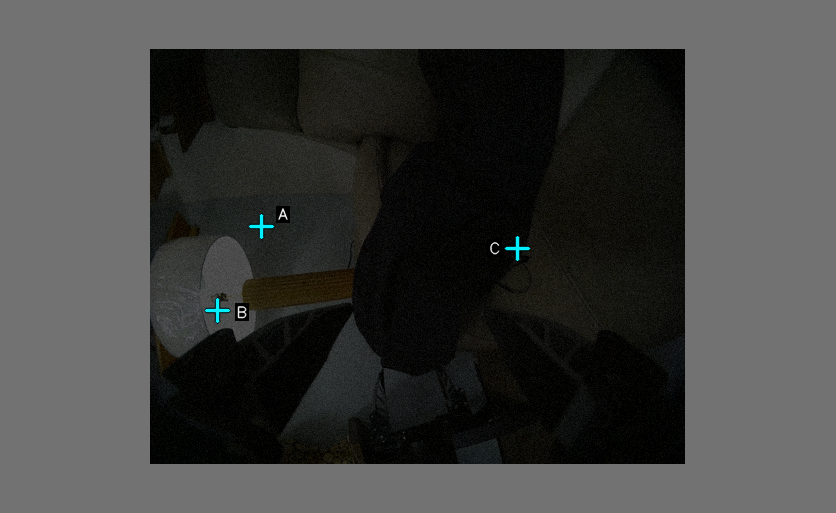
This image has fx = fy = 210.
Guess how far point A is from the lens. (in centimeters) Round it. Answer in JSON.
{"estimate_cm": 118}
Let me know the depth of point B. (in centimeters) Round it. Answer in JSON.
{"estimate_cm": 64}
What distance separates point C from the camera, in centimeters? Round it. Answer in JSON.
{"estimate_cm": 24}
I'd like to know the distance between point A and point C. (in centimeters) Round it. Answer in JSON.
{"estimate_cm": 145}
